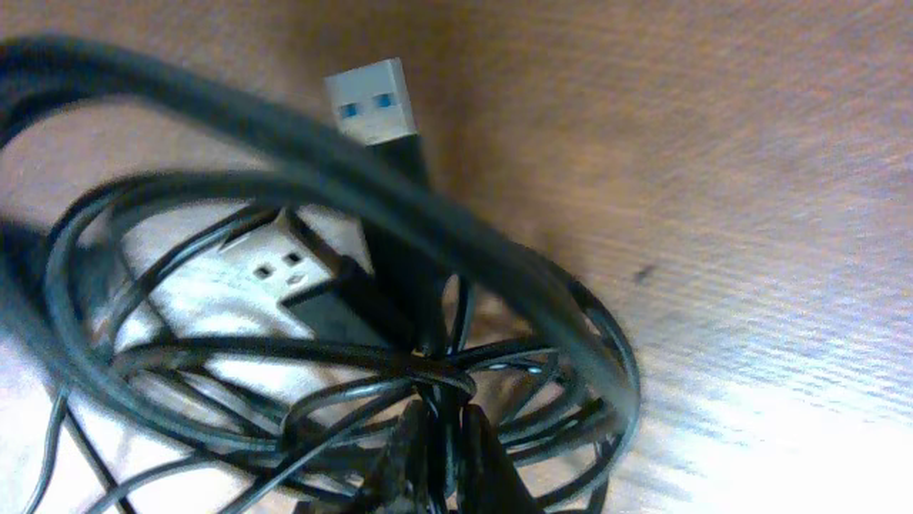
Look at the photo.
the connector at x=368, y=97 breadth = 0.019 m
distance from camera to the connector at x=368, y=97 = 0.113 m
